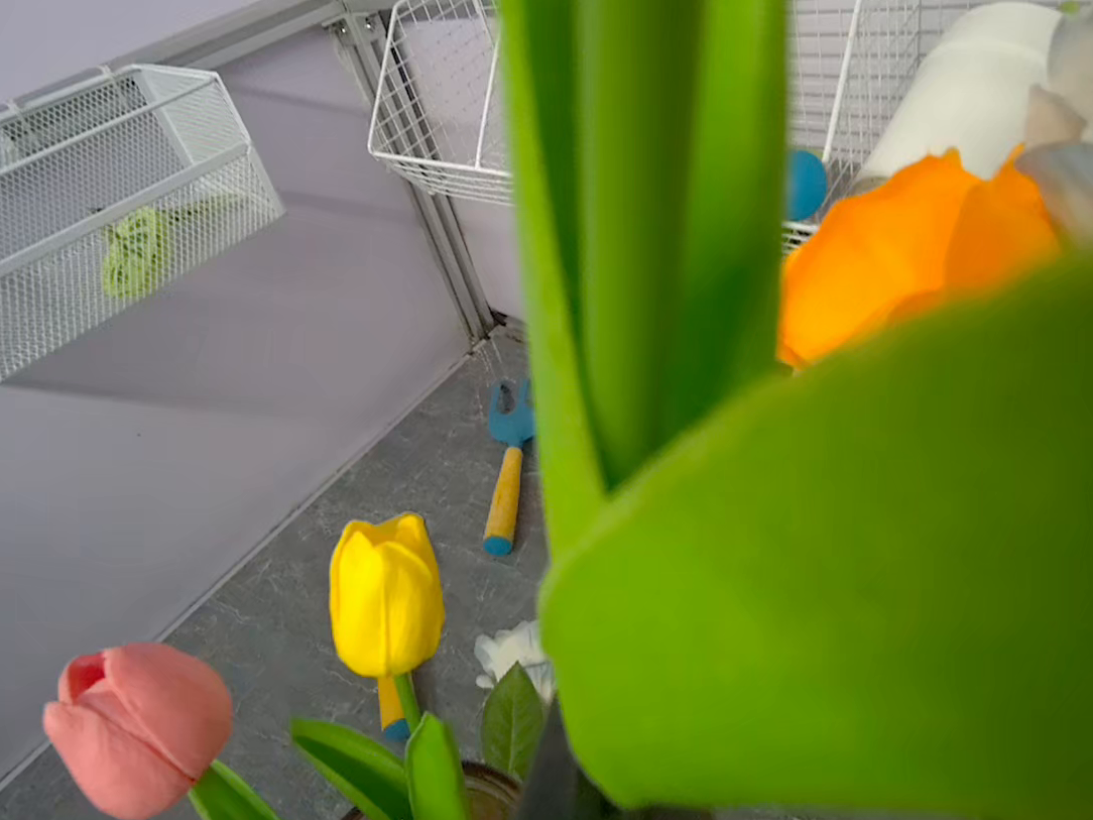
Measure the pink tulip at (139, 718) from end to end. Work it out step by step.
Physical size ≈ 4.5 cm
Opposite edges: (93, 654), (190, 788)
Apparent size = √((190 - 93)² + (788 - 654)²) = 165 px
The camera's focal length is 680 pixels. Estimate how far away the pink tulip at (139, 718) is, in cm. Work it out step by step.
Distance = focal length · physical size / apparent size = 680 · 4.5 / 165 = 18.5 cm
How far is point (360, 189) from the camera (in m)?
0.72
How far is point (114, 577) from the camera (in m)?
0.61
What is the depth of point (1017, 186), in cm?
11.4
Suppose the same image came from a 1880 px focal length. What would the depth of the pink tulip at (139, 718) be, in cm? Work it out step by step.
Distance = focal length · physical size / apparent size = 1880 · 4.5 / 165 = 51.3 cm
